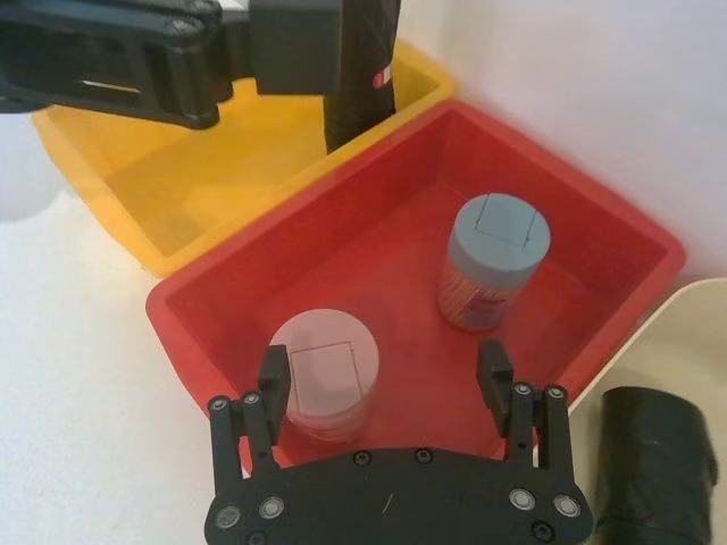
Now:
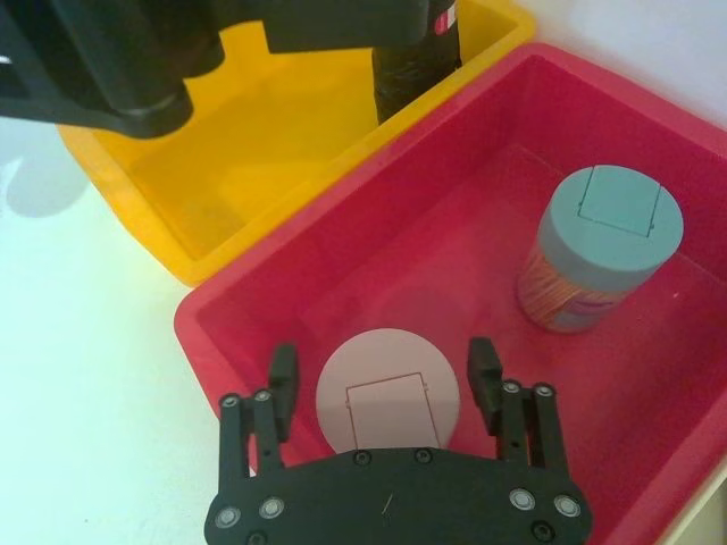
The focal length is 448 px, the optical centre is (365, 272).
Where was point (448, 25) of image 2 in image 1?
[384, 81]
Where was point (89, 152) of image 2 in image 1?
[70, 163]
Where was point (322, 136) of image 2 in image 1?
[277, 164]
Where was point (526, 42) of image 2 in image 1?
[446, 99]
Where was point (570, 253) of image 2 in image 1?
[469, 257]
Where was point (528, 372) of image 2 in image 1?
[444, 364]
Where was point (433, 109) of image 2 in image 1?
[370, 145]
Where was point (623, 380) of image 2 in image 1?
[517, 368]
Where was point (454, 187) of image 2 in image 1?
[389, 212]
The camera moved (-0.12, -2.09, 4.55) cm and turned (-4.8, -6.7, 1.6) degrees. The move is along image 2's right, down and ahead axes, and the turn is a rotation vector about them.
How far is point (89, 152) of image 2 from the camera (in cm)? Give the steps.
In image 1: (70, 163)
Lens distortion: small
With the camera's turn undone = (70, 163) rotated by (4.8, 6.7, -1.6) degrees = (131, 138)
Shift in x = 131 − 89 = 42 px
Pixels from centre = 131 − 365 = -234 px
Depth = (focal length × move right − pixels from centre × move ahead) ÷ shift = (448 × (-0.12) − (-234) × 4.55) ÷ 42 = (-53.76 − (-1064.7)) ÷ 42 = 1010.94 ÷ 42 = 24.1 cm
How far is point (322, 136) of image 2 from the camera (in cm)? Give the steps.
In image 1: (277, 164)
Lens distortion: small
With the camera's turn undone = (277, 164) rotated by (4.8, 6.7, -1.6) degrees = (326, 127)
Shift in y = 127 − 136 = -9 px, too small to triangulate
Depth by eye ≈ 31.7 cm
